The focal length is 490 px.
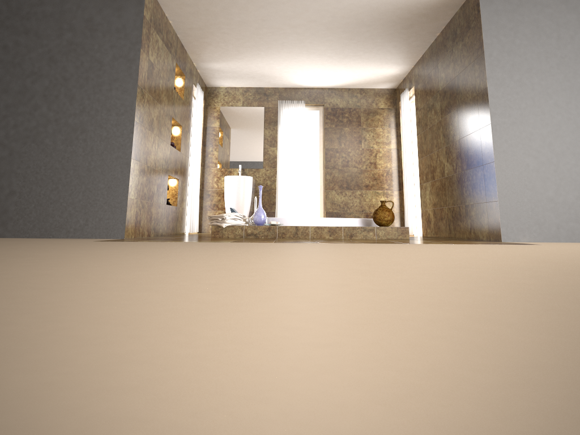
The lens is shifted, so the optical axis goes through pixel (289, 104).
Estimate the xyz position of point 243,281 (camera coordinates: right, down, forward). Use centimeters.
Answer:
(-10, 39, 108)

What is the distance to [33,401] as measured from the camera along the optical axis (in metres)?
0.34

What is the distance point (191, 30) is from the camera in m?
6.14

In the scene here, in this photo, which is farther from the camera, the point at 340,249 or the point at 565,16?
the point at 565,16

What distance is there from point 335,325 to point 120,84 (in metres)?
4.41

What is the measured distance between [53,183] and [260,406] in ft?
15.2

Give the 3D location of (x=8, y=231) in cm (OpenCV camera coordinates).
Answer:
(-249, 112, 433)

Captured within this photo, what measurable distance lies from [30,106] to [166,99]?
60.4 inches

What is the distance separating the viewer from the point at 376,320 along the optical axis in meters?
0.64

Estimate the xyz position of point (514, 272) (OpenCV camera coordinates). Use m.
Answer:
(0.63, 0.47, 1.37)

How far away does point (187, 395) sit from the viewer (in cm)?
35

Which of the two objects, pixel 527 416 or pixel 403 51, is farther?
pixel 403 51

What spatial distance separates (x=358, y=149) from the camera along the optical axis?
8.38 meters

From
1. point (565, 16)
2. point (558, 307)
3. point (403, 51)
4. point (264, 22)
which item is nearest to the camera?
point (558, 307)

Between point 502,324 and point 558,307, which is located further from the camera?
point 558,307

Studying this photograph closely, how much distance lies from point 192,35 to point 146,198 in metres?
2.28

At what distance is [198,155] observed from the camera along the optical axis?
760cm

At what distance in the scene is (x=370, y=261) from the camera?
1.76 metres

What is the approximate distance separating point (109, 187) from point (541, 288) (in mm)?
4057

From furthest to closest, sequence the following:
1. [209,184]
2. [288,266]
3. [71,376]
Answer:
[209,184]
[288,266]
[71,376]

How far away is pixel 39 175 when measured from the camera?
4454mm

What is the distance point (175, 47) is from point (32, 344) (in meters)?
5.90

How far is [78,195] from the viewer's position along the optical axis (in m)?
4.41
